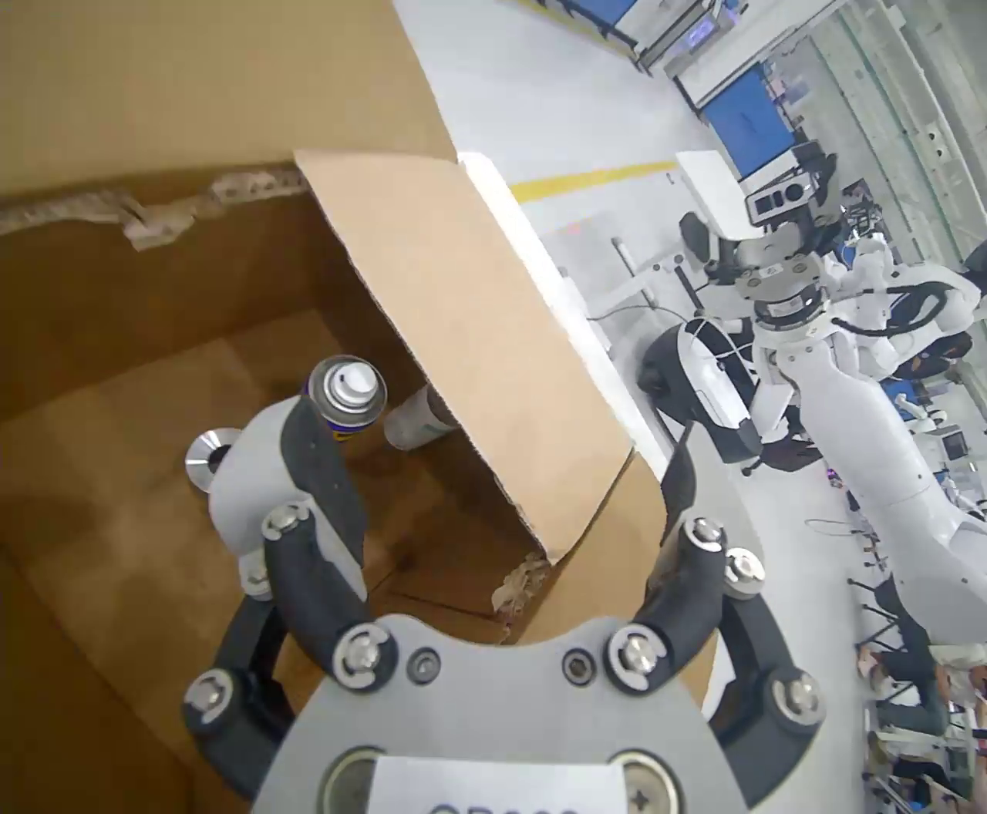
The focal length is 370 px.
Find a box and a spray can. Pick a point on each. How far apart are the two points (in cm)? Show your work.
Box: at (128, 351), depth: about 20.1 cm
Spray can: at (348, 388), depth: about 19.7 cm
Gap in the image plane: about 13.6 cm
Depth gap = 20.1 - 19.7 = 0.4 cm
Distance = sqrt(gap in the image plane^2 + depth gap^2) = sqrt(13.6^2 + 0.4^2) = 13.6 cm
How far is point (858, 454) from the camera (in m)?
0.388
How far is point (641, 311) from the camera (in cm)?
206.2
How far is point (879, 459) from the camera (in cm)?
37.5
